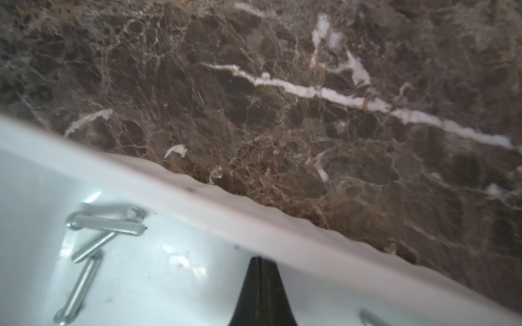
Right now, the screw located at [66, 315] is 10.5 cm from the gripper tips.
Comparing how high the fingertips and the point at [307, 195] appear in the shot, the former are lower.
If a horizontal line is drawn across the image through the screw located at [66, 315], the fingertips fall above it.
